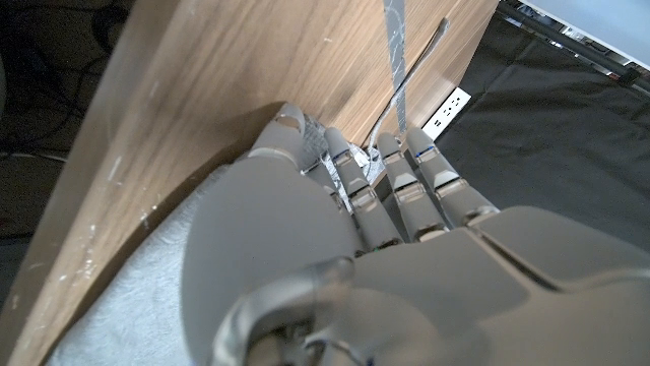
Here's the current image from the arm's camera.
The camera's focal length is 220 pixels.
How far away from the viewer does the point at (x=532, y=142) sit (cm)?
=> about 59.7 cm
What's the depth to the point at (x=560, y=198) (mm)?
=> about 571 mm
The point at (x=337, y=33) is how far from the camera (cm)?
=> about 12.0 cm
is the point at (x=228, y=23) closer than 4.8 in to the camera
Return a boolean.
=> true
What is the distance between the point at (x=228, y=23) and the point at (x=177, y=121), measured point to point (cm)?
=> about 3.9 cm
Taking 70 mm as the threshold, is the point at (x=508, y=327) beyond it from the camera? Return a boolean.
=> false
